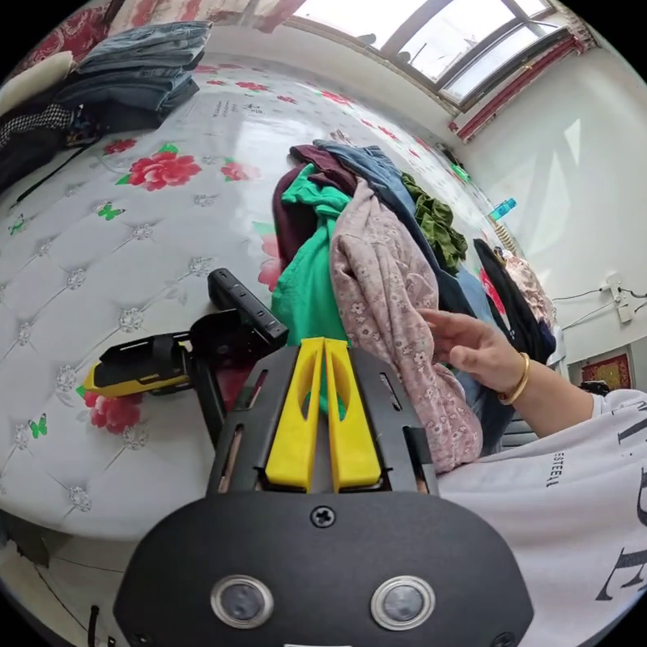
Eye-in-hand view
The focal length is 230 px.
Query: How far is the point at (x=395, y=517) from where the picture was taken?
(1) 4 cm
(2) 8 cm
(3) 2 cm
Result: (1)
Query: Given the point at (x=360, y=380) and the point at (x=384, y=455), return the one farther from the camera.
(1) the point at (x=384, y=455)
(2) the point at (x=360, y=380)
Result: (2)
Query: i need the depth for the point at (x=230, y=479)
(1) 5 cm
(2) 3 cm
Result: (1)
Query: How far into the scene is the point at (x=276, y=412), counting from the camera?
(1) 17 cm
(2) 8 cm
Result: (2)
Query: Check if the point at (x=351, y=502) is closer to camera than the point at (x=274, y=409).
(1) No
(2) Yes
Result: (2)
